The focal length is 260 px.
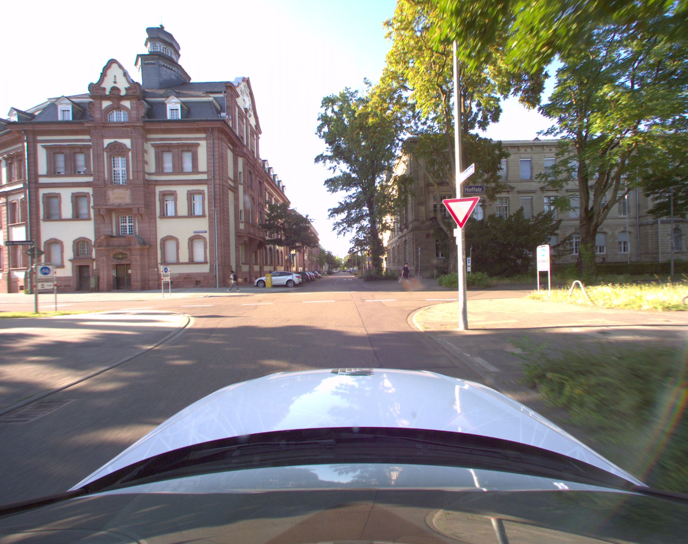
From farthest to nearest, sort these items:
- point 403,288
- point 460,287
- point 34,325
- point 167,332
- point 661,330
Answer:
1. point 403,288
2. point 460,287
3. point 34,325
4. point 167,332
5. point 661,330

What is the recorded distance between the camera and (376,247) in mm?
30209

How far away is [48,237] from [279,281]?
21.5 meters

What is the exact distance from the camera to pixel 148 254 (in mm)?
23937

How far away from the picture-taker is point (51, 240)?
23.9 metres

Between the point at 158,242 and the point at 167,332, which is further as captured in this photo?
the point at 158,242

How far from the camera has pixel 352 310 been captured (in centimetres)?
954

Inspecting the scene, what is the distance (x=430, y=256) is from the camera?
103 feet

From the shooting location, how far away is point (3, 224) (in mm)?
26324

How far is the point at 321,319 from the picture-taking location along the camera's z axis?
26.2 ft

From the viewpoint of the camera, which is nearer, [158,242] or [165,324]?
[165,324]

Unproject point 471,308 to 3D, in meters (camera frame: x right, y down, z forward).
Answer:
(4.60, 1.39, 9.64)

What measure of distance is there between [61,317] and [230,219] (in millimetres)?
17872

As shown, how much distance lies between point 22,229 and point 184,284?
17.2 metres

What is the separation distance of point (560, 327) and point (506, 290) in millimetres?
10761

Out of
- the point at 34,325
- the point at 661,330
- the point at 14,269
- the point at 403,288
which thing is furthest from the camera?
the point at 14,269

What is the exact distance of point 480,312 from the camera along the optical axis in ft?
28.8

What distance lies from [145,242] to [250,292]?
12.8 m

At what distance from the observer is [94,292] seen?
23315 mm

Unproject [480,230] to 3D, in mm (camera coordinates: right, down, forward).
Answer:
(11601, -3451, 22756)

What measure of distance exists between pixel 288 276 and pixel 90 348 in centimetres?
2016

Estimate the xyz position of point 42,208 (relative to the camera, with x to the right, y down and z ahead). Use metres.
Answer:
(-28.57, -5.69, 23.97)

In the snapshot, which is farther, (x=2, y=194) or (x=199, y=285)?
(x=2, y=194)
